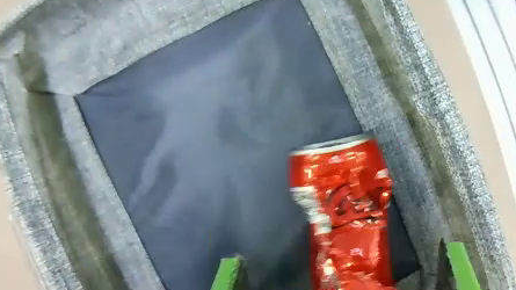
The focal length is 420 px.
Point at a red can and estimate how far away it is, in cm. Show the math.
Location: (348, 243)
Edge pixels: (309, 255), (388, 239)
Size in the image = √((388 - 309)² + (255 - 239)²) = 81 px
True size ≈ 4.4 cm
Depth = focal length × true size / size in the image = 420 × 4.4 / 81 = 22.8 cm
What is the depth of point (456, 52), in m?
0.259
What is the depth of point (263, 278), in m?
0.260
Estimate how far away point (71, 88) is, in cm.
25.2
